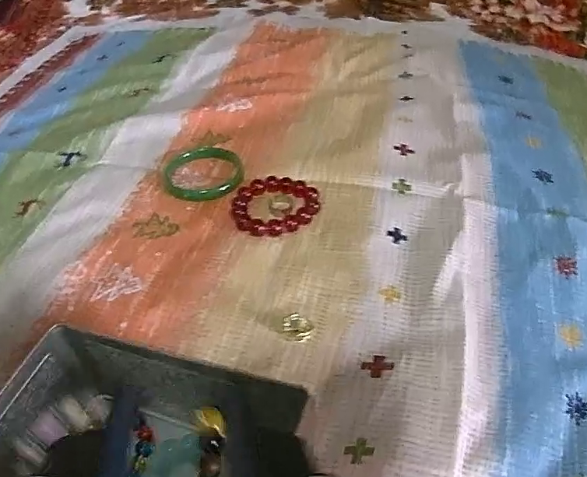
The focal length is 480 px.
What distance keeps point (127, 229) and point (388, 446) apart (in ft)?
0.861

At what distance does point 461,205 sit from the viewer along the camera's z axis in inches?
14.99

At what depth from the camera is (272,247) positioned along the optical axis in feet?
1.173

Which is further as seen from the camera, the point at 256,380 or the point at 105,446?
the point at 256,380

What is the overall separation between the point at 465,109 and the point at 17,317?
484 mm

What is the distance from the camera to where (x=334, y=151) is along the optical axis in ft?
1.460

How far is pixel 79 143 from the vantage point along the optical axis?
19.07 inches

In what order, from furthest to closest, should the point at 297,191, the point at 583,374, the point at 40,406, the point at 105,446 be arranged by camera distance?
the point at 297,191
the point at 583,374
the point at 40,406
the point at 105,446

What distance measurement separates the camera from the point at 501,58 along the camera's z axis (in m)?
0.625

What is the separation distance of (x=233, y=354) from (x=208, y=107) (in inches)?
12.85

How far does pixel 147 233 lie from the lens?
1.224 ft

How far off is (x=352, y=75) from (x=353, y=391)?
0.423 meters

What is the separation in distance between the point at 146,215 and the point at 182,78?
0.276 meters

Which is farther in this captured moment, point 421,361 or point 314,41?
point 314,41

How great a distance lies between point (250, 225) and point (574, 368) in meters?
0.264

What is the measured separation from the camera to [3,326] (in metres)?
0.295

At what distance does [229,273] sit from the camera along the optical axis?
338 mm

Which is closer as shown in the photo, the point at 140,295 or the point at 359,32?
the point at 140,295

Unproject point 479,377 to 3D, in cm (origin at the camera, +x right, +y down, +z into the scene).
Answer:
(11.7, 7.9, 26.8)

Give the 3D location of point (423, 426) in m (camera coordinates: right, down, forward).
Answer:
(0.076, 0.100, 0.243)

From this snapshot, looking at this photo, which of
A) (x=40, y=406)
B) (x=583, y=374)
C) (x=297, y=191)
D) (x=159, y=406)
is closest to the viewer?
(x=40, y=406)

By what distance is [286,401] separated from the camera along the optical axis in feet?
0.641

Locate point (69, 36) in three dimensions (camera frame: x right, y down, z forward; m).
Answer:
(-0.407, -0.402, 0.792)
